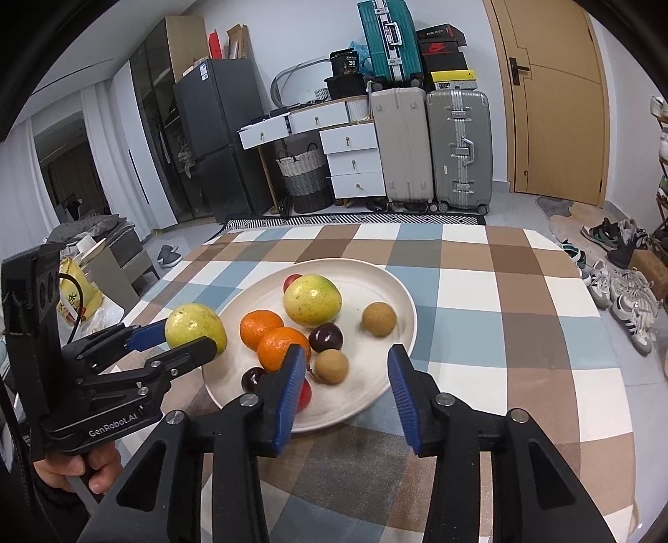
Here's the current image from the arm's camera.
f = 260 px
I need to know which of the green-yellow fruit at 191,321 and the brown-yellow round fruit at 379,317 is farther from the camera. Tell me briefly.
The farther one is the brown-yellow round fruit.
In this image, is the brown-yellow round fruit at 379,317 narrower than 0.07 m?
Yep.
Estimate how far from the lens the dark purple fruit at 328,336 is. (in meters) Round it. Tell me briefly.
0.21 m.
